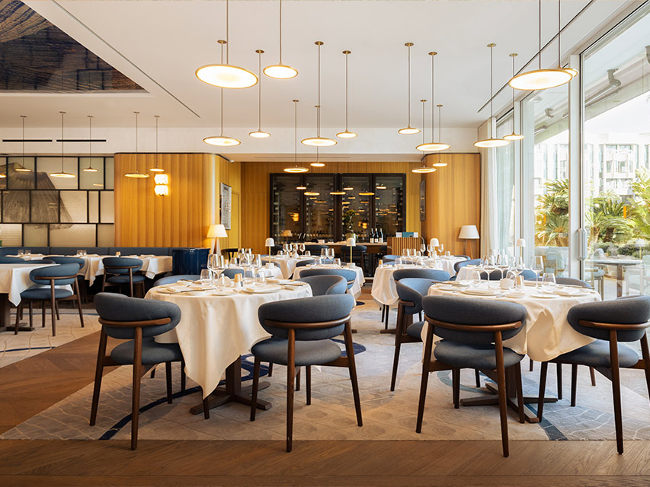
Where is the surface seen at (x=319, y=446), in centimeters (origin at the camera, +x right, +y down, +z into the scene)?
(-3, 122, 288)

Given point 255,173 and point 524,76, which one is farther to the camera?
point 255,173

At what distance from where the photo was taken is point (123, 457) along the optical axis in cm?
275

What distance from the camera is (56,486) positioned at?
8.09 feet

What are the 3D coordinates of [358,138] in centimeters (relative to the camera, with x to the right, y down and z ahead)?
(80, -248, 1128)

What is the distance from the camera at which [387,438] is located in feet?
9.77

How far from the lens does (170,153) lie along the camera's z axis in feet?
37.2

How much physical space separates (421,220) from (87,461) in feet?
35.7

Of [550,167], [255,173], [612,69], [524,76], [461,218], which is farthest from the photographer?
[255,173]

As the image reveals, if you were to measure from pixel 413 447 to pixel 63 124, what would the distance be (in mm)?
11223

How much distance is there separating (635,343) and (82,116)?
423 inches

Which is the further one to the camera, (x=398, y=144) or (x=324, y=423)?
(x=398, y=144)

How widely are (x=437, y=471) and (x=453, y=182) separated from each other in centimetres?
922

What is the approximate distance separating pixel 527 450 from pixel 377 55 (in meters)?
5.52

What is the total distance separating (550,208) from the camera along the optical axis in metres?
6.96

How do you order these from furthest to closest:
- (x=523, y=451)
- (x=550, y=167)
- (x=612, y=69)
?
(x=550, y=167) → (x=612, y=69) → (x=523, y=451)

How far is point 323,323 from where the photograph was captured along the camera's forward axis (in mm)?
2915

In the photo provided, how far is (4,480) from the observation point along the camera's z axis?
253 cm

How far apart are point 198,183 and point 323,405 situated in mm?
8712

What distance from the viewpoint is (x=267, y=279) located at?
4297 mm

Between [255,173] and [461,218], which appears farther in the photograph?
[255,173]

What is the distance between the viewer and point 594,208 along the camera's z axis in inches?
227

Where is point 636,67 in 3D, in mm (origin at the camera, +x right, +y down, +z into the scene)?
(3318, -1878, 5015)
